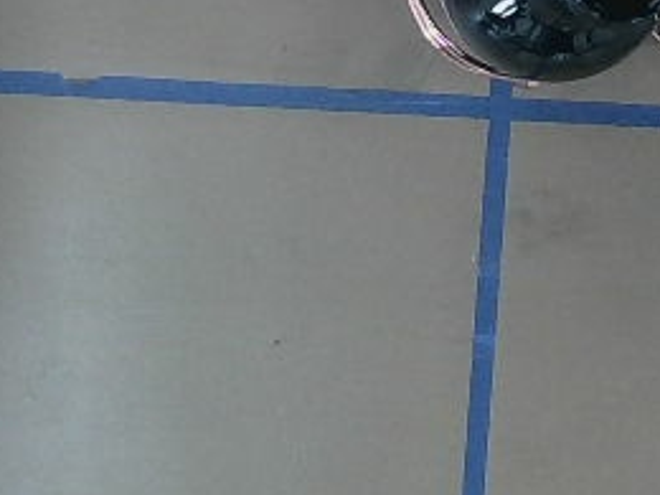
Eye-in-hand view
how far away is point <635, 463> from the camera in this shot
Don't use digits.
Fifty-three centimetres
Find the distance between point <392, 275> and the camera. Don't use digits.
Fifty-two centimetres
Checking: how far is point <260, 222> from my camera right now? Don't use digits.
Fifty-two centimetres
How far does the camera sit from point <196, 19>? Don't use digits.
Fifty-one centimetres
